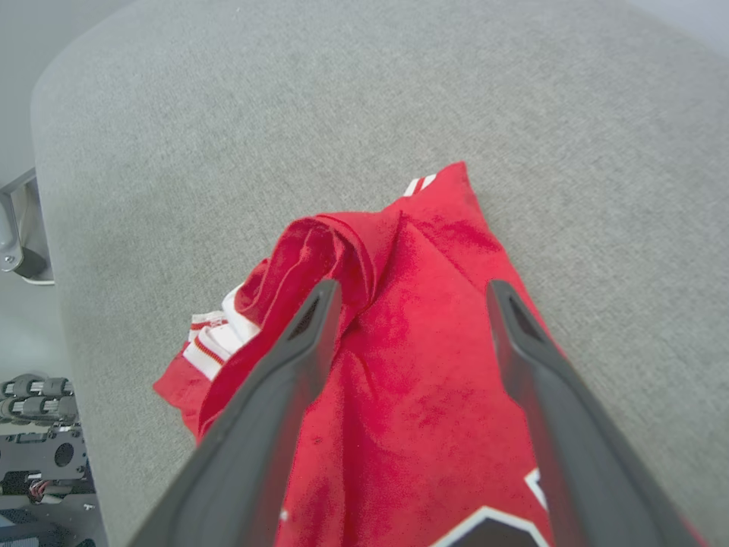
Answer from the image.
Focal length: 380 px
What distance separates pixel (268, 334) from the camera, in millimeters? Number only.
161
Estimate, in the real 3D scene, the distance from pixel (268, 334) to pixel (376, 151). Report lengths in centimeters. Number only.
13.6
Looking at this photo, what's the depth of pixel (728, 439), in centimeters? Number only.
12.9
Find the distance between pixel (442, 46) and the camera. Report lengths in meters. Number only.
0.270
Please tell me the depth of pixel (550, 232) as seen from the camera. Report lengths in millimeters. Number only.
185
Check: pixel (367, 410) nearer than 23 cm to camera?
Yep
